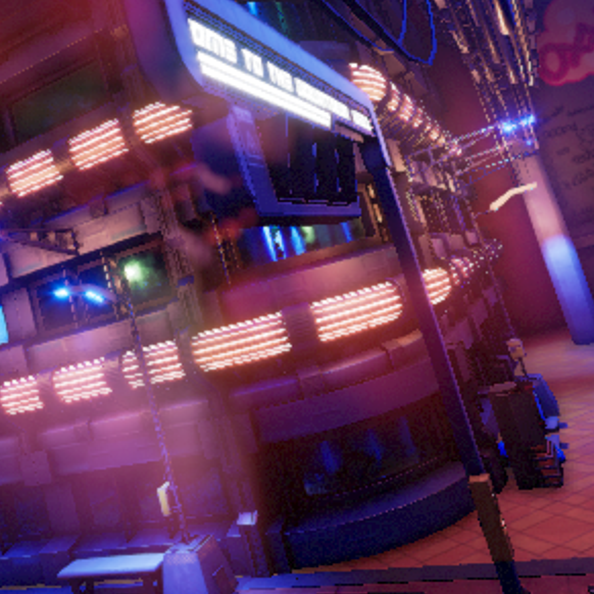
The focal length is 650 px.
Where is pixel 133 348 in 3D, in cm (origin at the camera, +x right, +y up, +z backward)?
(-350, -102, -1368)

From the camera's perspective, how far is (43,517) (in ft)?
53.4

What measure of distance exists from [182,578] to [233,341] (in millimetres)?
4326

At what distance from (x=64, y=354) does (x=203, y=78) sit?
12.2 m

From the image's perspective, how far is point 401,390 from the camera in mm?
13580

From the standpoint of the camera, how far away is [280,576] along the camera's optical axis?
1310 cm

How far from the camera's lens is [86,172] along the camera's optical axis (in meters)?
13.5

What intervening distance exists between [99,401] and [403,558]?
6.80 m

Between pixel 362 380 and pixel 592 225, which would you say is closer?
pixel 362 380

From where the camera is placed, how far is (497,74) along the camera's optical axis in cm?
2573

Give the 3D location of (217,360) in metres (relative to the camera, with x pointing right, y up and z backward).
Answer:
(-1.59, -1.14, -12.62)

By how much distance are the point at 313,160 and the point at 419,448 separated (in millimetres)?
10837

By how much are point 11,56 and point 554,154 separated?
81.2 feet

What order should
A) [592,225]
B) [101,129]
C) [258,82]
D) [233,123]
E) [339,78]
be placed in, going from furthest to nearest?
[592,225] → [101,129] → [339,78] → [258,82] → [233,123]

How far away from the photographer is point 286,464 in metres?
13.7

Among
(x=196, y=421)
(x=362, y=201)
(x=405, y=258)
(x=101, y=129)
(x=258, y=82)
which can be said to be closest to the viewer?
(x=258, y=82)

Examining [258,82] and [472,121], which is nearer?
[258,82]

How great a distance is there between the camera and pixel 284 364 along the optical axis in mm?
13421

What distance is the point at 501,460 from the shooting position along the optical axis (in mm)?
15452

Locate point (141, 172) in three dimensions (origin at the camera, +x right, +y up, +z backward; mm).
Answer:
(-3364, 2704, -13485)

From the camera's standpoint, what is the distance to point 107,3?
42.5 ft

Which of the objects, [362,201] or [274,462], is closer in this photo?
[274,462]

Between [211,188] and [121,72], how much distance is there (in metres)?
11.4
